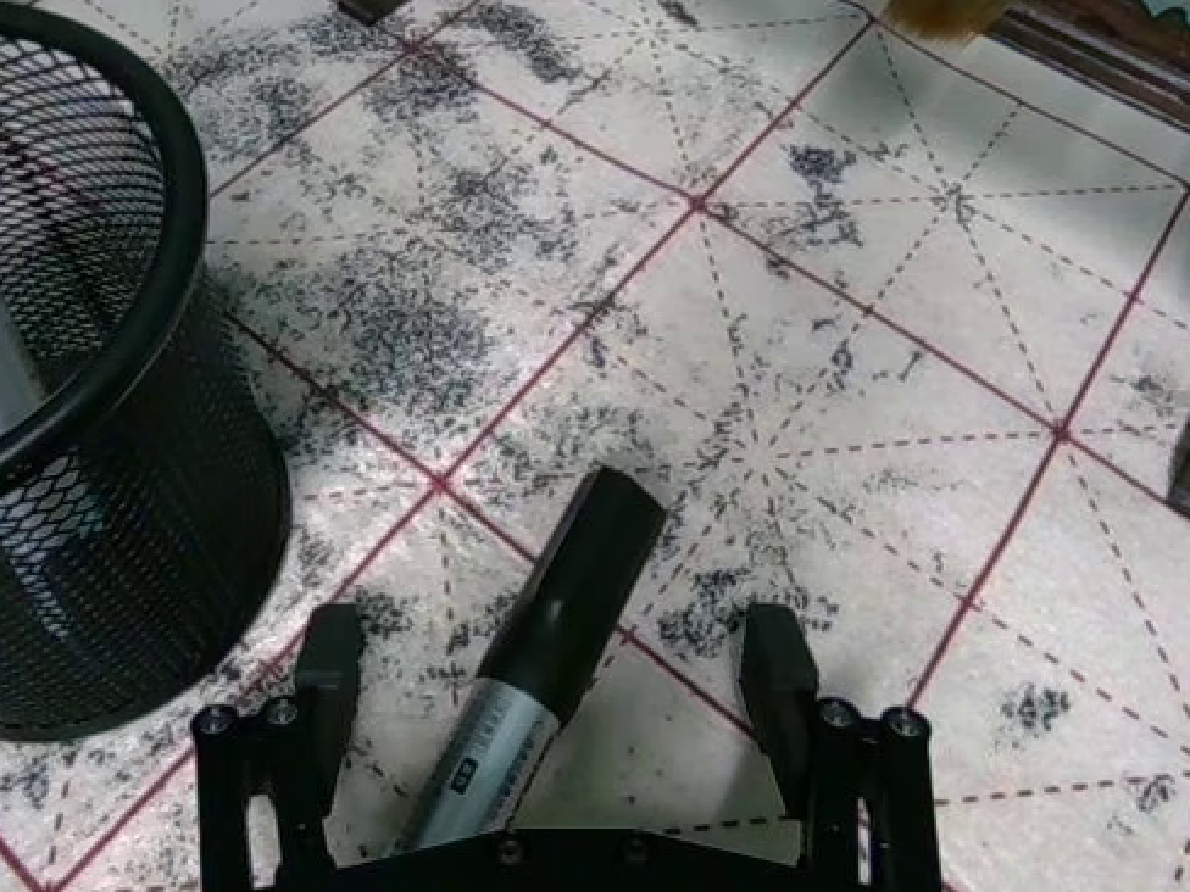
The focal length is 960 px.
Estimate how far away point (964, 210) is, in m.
0.252
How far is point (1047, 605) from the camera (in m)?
0.194
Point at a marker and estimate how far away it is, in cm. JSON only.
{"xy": [542, 659], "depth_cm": 17.0}
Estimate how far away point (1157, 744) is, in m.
0.180
